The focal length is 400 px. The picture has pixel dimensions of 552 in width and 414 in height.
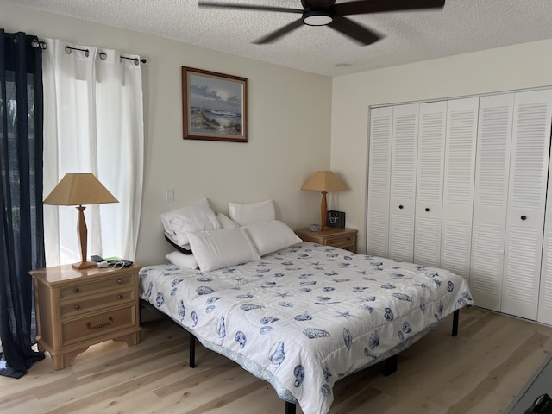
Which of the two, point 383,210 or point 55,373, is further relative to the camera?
point 383,210

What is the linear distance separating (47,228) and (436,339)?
308cm

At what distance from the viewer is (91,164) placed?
303 centimetres

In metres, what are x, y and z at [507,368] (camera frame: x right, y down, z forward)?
(1.59, 1.11, 2.77)

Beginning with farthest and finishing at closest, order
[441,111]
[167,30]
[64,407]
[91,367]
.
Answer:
[441,111], [167,30], [91,367], [64,407]

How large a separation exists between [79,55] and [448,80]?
10.7 feet

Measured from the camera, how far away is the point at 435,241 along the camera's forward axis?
13.6 ft

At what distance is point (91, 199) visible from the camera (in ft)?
8.97

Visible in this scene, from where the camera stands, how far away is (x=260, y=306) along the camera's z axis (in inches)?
93.3

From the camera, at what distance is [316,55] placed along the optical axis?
3.85 metres

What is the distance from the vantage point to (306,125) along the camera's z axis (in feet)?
15.2

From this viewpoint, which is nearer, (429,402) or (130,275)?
(429,402)

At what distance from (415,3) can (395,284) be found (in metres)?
1.76

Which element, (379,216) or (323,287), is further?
(379,216)

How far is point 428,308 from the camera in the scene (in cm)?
273

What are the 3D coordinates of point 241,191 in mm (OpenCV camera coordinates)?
(-353, -153, 4062)

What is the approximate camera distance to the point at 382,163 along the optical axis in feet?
14.8

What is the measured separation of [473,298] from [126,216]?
3.30m

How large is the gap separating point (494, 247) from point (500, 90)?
1423 mm

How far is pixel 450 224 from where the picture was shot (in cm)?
401

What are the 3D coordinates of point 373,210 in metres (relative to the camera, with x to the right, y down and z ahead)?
(1.12, 0.03, 4.62)

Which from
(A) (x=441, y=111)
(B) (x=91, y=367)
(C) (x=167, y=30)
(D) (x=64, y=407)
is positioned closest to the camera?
(D) (x=64, y=407)

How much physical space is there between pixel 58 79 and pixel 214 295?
74.4 inches
